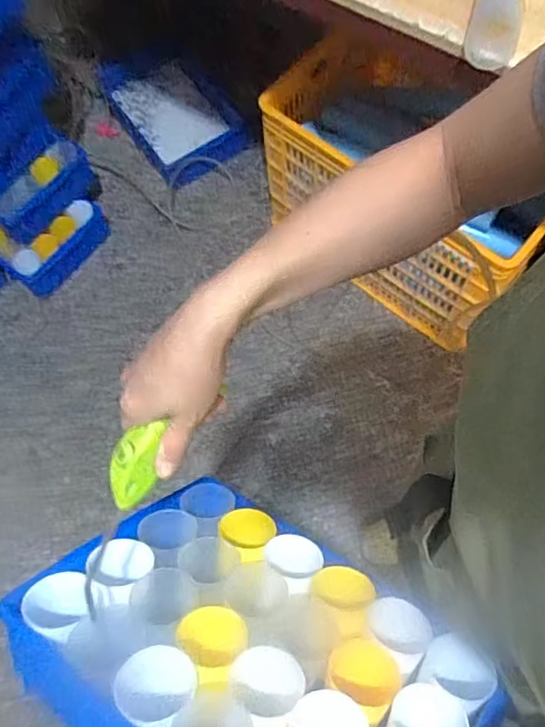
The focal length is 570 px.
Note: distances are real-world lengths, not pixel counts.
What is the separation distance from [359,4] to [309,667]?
0.832 metres

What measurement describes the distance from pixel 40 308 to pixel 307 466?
77.6 cm

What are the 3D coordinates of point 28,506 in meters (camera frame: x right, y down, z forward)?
(-0.540, 0.331, 1.273)

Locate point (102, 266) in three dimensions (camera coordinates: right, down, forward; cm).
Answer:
(-42.5, -23.2, 151.0)

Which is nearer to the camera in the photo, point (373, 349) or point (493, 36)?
point (493, 36)

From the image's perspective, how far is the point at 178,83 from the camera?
1.631 metres

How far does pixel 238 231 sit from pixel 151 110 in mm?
397

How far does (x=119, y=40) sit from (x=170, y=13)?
150 millimetres

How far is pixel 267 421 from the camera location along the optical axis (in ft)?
4.444

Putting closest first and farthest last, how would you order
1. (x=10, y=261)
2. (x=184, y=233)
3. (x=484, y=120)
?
(x=484, y=120) → (x=10, y=261) → (x=184, y=233)

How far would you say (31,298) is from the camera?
1472 mm

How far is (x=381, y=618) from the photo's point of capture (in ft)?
1.711

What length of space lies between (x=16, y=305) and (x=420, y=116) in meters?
1.078

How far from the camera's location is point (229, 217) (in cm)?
158.5

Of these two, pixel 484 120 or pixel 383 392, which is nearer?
pixel 484 120

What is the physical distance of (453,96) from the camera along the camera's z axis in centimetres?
134.9

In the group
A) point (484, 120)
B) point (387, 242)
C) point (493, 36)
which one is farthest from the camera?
point (493, 36)

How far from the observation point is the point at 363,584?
1.799 ft

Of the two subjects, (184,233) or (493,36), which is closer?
(493,36)

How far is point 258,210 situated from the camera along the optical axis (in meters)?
1.600

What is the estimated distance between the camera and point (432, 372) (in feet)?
4.498

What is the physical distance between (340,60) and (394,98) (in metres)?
0.172

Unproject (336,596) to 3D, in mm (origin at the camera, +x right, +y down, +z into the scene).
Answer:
(66, 237, 543)
